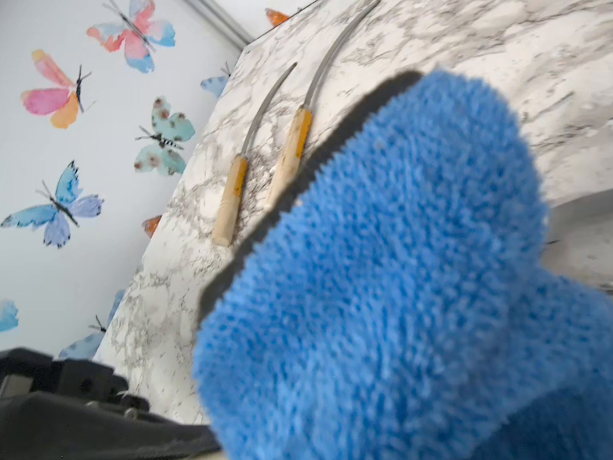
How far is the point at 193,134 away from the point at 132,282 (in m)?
0.309

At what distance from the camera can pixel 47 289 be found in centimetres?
68.9

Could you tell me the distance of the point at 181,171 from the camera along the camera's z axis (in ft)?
2.638

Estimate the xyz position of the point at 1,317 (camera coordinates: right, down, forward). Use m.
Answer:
(-0.485, 0.130, 0.657)

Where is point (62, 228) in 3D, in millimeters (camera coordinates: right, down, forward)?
(-420, -4, 697)

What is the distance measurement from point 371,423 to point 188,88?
2.791ft

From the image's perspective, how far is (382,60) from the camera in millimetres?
390

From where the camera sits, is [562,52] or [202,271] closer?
[562,52]

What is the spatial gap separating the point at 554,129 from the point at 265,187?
326 mm

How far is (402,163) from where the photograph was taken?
0.173 ft

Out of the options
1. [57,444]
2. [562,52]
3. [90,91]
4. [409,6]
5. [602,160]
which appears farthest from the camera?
[90,91]

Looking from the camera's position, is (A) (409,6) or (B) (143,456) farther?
(A) (409,6)

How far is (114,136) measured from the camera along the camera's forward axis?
0.737 m

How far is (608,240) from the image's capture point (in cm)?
17.0

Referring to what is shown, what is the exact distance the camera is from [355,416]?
4.9 centimetres

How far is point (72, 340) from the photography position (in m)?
0.711

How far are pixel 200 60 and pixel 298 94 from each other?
1.329 ft

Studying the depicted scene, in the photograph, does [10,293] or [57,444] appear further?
[10,293]

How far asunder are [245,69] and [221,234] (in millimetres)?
400

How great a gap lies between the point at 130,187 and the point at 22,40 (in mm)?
265

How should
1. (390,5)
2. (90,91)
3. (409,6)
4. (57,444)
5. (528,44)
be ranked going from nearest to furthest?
(57,444), (528,44), (409,6), (390,5), (90,91)

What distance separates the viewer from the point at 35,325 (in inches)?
26.80

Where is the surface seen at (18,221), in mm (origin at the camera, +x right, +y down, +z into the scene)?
(-468, -14, 665)
